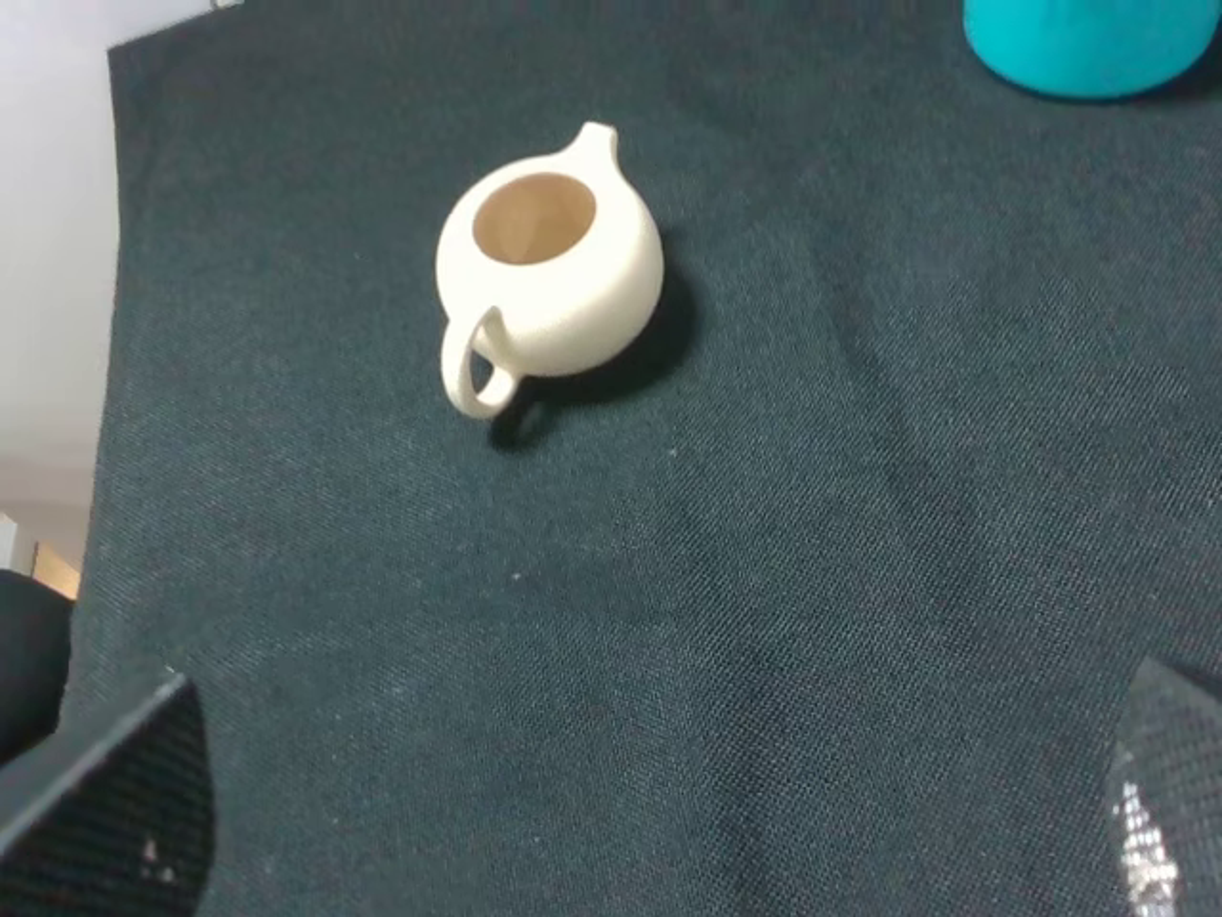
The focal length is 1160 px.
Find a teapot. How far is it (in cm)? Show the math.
Location: (548, 272)
Opposite edges: (487, 175), (585, 371)
Span in pixels = √((585 - 487)² + (371 - 175)²) = 219 px
Real span ≈ 8.6 cm
Distance from the camera = focal length · real span / span in pixels = 1160 · 8.6 / 219 = 45.6 cm
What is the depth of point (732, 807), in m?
0.363
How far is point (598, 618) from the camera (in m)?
0.406
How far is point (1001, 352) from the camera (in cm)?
43.8
